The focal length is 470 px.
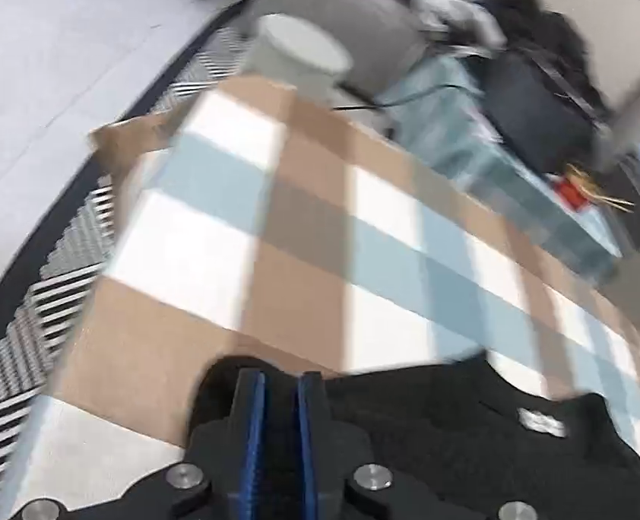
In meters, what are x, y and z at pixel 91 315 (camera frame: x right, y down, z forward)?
(-0.110, 0.026, 0.209)

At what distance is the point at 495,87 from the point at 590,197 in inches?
16.14

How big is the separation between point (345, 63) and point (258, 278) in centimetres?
134.7

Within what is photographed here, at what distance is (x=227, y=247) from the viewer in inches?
11.21

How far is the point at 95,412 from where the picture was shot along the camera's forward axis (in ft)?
0.598

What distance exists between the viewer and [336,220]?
14.26 inches

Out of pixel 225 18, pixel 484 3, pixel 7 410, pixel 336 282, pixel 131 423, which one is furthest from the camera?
pixel 484 3

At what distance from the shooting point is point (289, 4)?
156.0cm

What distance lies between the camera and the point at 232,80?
409 mm

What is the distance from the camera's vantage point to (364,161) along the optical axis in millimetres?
444

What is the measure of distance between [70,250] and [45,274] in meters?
0.077

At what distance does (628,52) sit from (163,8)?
2.787 meters

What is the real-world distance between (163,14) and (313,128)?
1489mm

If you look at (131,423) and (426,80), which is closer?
(131,423)

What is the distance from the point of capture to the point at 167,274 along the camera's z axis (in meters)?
0.249

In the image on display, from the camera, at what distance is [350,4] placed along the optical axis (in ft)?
5.023

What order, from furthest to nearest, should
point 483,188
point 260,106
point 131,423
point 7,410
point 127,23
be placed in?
1. point 127,23
2. point 483,188
3. point 7,410
4. point 260,106
5. point 131,423

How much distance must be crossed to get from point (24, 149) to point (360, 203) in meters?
0.873

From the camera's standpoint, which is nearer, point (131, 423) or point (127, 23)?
point (131, 423)

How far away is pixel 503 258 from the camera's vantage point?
49.4cm

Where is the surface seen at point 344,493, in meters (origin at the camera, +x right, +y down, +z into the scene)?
(0.005, 0.042, 0.078)

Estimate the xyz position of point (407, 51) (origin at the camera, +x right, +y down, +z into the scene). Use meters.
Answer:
(0.337, -0.781, 1.635)

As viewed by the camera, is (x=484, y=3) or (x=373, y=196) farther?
(x=484, y=3)
